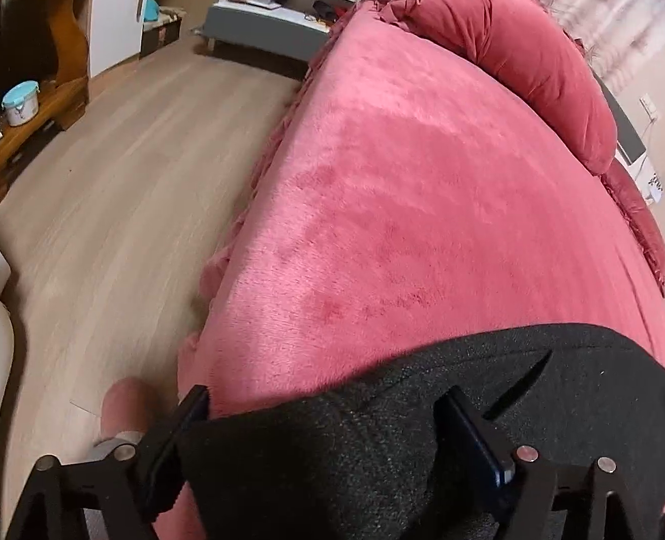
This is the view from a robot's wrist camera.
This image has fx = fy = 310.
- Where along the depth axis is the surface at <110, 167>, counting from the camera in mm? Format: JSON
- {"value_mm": 628}
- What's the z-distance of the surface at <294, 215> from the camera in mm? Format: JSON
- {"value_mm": 146}
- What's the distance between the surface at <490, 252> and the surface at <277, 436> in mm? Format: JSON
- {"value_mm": 154}
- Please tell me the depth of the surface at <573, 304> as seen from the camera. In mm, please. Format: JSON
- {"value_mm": 184}
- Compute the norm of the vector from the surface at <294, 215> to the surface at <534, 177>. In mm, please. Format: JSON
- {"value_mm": 282}
